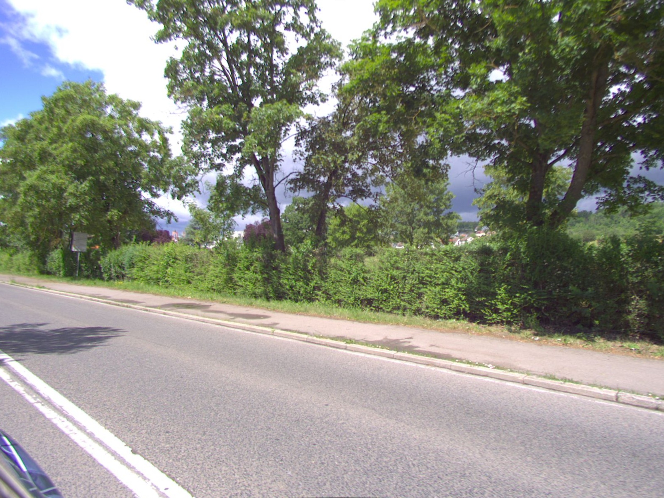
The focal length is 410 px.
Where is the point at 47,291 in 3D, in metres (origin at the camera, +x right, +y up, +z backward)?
(-13.67, -2.00, -20.28)

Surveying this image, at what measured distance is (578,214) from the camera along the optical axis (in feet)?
29.3

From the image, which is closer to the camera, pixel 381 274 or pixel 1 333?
pixel 1 333

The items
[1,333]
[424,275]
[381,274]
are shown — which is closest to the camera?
[1,333]

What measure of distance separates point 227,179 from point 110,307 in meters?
6.87

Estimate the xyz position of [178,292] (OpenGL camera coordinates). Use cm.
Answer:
(-628, -174, -1713)

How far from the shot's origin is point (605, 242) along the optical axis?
795cm

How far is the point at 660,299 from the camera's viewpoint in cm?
732

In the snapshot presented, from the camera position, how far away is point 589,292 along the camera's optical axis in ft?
25.4

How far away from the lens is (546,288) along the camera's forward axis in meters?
8.55

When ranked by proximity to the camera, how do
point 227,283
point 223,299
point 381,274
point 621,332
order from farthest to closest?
point 227,283 > point 223,299 > point 381,274 > point 621,332

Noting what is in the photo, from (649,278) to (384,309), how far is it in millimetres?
5984

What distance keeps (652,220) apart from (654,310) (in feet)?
5.23

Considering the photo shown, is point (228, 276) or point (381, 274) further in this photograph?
point (228, 276)

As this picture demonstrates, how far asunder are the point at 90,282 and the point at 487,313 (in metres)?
22.4

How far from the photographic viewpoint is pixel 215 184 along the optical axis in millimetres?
19382

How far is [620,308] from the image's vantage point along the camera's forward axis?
7.76 metres

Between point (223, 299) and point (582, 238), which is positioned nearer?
point (582, 238)

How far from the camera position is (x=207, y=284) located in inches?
691

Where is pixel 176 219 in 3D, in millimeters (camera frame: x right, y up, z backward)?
(-11311, 2100, -30499)

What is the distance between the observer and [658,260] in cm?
727

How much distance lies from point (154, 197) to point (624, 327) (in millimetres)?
30648

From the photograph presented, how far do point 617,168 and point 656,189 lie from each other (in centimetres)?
155
